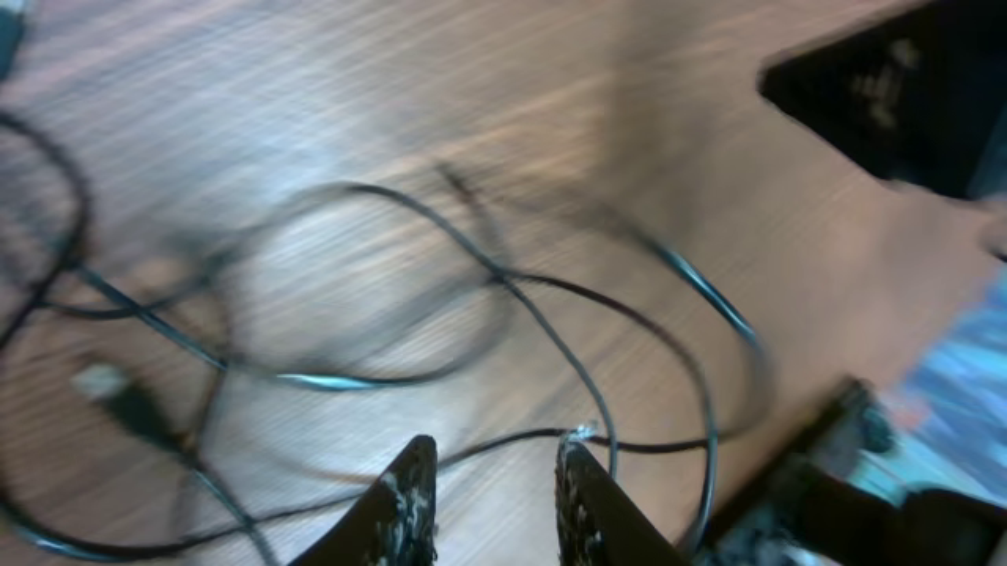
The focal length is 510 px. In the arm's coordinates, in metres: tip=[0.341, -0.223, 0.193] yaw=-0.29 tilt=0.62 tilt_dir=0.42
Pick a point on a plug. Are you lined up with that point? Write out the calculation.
Plug: at (128, 401)
Spot straight below the gripper: (322, 324)
Error right in the picture ≈ -0.086 m
Error up in the picture ≈ -0.030 m
Picture right, in the arm's axes = (cos(yaw), sin(yaw)) = (cos(-0.29), sin(-0.29)) = (0.958, -0.286)
Picture up, in the arm's axes = (-sin(yaw), cos(yaw)) = (0.286, 0.958)
Move = error right * picture right + error up * picture up = -0.086 * (0.958, -0.286) + (-0.030) * (0.286, 0.958) = (-0.091, -0.004) m
New position = tip + move = (0.341, -0.223) + (-0.091, -0.004) = (0.250, -0.227) m
Length of the move = sqrt((-0.091)^2 + (-0.004)^2) = 0.091 m
Lined up (within 0.02 m)? 0.091 >= 0.02, so no
